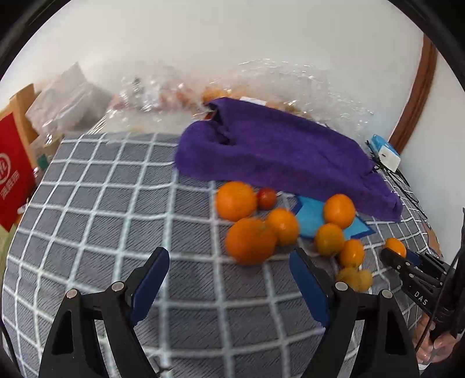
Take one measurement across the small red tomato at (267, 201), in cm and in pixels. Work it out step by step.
Actual size ≈ 2.3 cm
Endpoints: (267, 188), (267, 210)
Apparent size = 210 − 188 = 22 px
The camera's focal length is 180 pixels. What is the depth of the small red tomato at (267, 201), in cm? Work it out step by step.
Distance from the camera = focal length × actual size / apparent size = 180 × 2.3 / 22 = 18.8 cm
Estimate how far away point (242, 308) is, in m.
0.117
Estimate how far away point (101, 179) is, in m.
0.172
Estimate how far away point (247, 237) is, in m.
0.133
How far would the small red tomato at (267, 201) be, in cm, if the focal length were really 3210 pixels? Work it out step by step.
Distance from the camera = focal length × actual size / apparent size = 3210 × 2.3 / 22 = 335.6 cm
